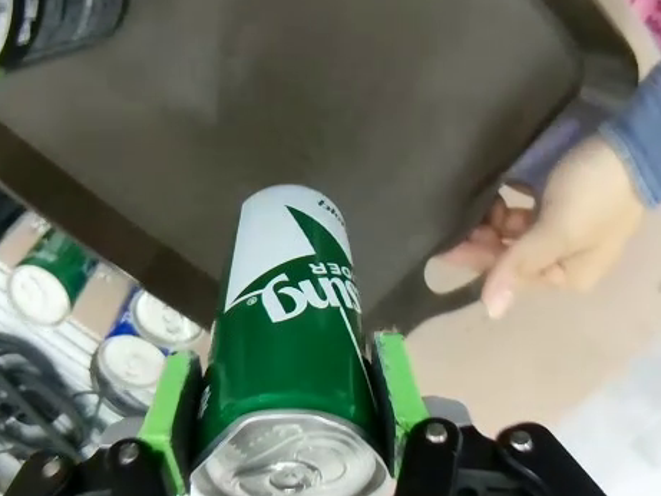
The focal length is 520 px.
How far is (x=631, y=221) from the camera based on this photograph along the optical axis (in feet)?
0.825

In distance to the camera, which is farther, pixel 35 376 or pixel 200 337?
pixel 35 376

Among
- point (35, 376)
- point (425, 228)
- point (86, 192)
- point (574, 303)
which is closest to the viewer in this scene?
point (86, 192)

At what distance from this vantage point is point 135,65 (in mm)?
256

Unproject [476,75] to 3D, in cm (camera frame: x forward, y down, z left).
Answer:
(27.9, -9.9, -8.4)

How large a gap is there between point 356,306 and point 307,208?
0.044 meters

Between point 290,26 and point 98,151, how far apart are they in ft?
0.432

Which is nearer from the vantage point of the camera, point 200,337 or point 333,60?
point 333,60

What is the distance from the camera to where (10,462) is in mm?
784

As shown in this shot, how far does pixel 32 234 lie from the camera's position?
0.448m

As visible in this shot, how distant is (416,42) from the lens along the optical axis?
0.266 meters

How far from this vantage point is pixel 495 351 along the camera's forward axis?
1.809 ft

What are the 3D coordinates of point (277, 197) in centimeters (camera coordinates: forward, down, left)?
(19.2, -1.9, 2.0)

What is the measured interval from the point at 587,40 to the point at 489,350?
1.202 ft

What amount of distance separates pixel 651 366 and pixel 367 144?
66.90 inches

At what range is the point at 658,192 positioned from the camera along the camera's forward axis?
0.237 meters

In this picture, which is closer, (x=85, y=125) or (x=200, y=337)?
(x=85, y=125)

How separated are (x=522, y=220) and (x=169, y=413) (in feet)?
0.840

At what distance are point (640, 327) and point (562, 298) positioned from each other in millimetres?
141

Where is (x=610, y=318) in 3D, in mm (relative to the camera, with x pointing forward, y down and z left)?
(547, 85, -327)

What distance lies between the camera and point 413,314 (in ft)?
1.107

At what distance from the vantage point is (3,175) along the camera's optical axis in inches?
9.86

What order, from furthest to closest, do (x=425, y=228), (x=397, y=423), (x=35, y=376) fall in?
(x=35, y=376), (x=425, y=228), (x=397, y=423)
